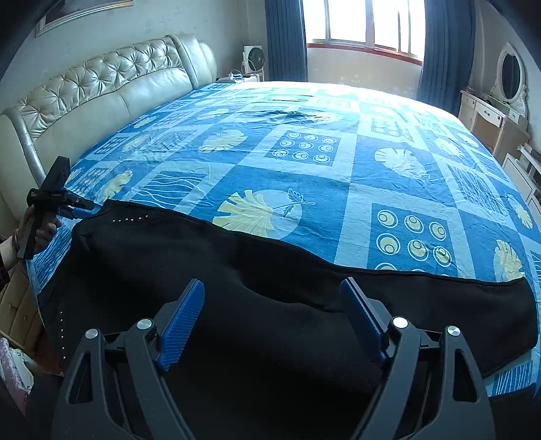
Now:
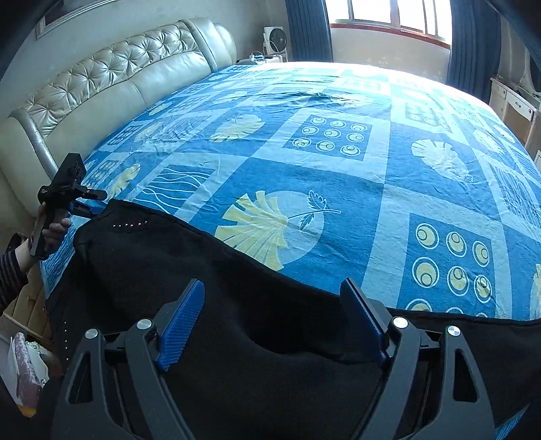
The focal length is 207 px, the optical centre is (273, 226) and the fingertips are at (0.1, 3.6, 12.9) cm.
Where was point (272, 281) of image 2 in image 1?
[265, 250]
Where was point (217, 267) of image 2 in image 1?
[217, 245]
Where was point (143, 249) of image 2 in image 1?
[145, 237]
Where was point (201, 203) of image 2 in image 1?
[197, 200]
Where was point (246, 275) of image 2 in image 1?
[243, 248]
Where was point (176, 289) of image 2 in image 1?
[179, 269]
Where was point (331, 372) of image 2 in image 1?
[320, 321]
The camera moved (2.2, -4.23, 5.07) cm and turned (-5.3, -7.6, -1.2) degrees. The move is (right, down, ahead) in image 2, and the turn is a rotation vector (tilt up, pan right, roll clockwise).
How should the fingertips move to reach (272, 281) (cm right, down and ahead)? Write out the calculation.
In image 1: (265, 250)
Lens distortion: small
Corrected for the turn = (265, 250) rotated by (5.3, 7.6, 1.2) degrees = (292, 231)
Parallax in y = 231 - 281 = -50 px
Pixels from centre = 231 - 226 = 5 px
Depth = (focal length * move down - pixels from centre * move ahead) / parallax = (207 * (-4.23) - 5 * 5.07) / (-50) = (-875.61 - 25.35) / (-50) = -900.96 / (-50) = 18.0 cm
Right of the camera = (x - centre x) * depth / focal length = (272 - 273) * 18.0 / 207 = -0.1 cm
Down from the camera = (y - centre y) * depth / focal length = (281 - 226) * 18.0 / 207 = 4.8 cm
From the fingertips = (right, down, depth) - fingertips = (-0.1, 4.8, 18.0) - (0.1, 3.6, 12.9) = (-0.2, 1.2, 5.1) cm
Between the fingers? no
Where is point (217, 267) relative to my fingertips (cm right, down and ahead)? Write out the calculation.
In image 1: (217, 245)
Lens distortion: small
Corrected for the turn = (217, 245) rotated by (5.3, 7.6, 1.2) degrees = (246, 225)
Parallax in y = 225 - 267 = -42 px
Pixels from centre = 225 - 226 = -1 px
Depth = (focal length * move down - pixels from centre * move ahead) / parallax = (207 * (-4.23) - (-1) * 5.07) / (-42) = (-875.61 - (-5.07)) / (-42) = -870.54 / (-42) = 20.7 cm
Right of the camera: about -5.8 cm
Down from the camera: about 4.3 cm
From the fingertips = (right, down, depth) - fingertips = (-5.8, 4.3, 20.7) - (0.1, 3.6, 12.9) = (-5.9, 0.7, 7.8) cm
Between the fingers? no
